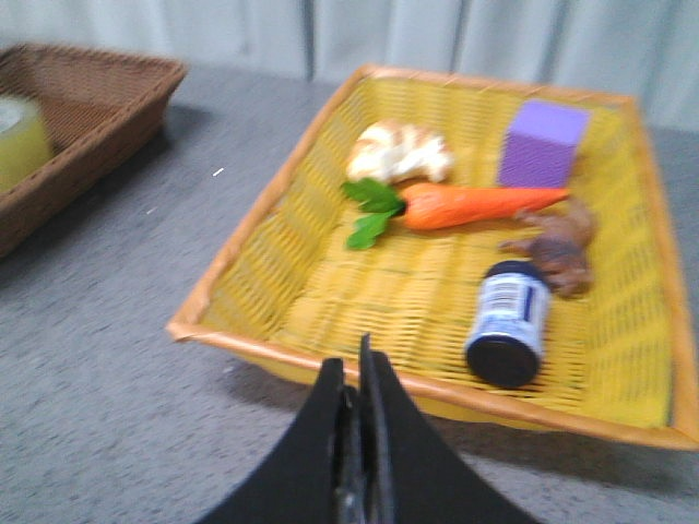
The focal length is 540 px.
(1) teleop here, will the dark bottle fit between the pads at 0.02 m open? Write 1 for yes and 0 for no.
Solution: 0
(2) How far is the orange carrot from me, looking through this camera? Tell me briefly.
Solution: 0.455 m.
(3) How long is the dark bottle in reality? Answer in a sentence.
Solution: I make the dark bottle about 0.087 m.
